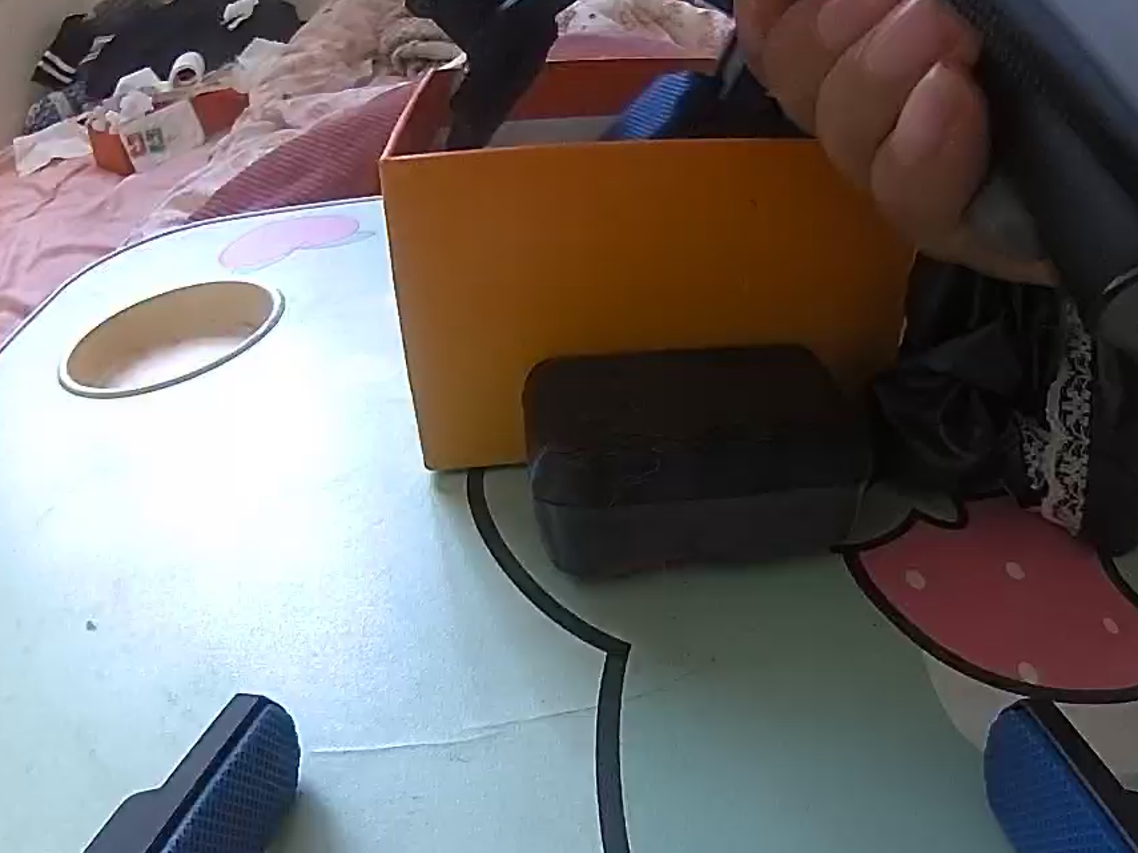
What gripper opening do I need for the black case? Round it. 4 centimetres.
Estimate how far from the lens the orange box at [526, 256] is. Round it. 14 centimetres.
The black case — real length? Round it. 6 centimetres.
